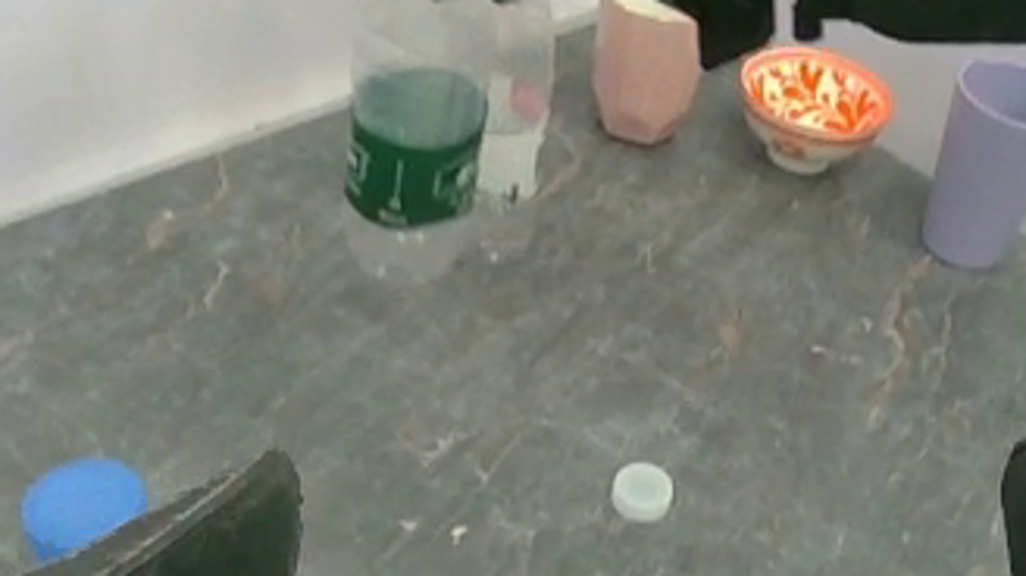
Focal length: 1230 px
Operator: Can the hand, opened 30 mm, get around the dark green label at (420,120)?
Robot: Nope
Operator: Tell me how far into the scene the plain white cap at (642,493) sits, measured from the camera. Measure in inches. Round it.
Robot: I'd say 26 in.
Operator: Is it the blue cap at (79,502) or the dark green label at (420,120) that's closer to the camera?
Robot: The blue cap is nearer the lens.
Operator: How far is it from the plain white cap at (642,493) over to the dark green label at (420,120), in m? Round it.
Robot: About 0.23 m.
